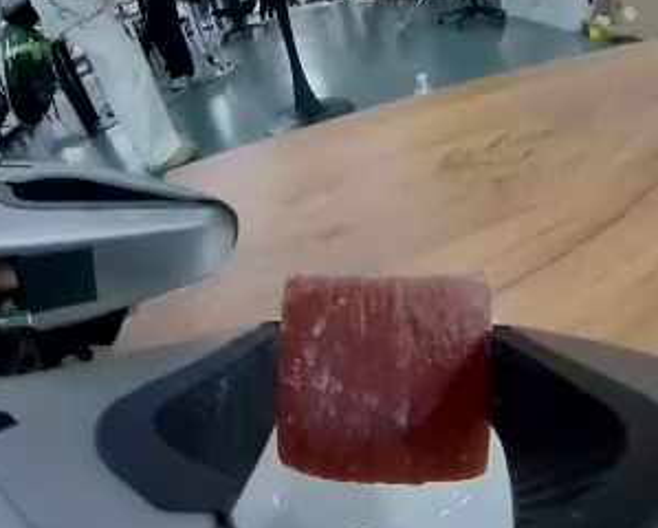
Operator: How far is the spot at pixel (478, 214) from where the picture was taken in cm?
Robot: 23.0
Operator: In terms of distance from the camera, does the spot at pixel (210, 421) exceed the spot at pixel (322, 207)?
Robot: Nope
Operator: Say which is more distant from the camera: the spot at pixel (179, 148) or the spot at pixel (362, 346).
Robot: spot at pixel (179, 148)
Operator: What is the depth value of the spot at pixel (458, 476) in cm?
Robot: 8.5
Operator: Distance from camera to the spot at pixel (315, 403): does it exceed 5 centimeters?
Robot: Yep
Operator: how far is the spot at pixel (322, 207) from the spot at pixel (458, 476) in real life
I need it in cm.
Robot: 22.6
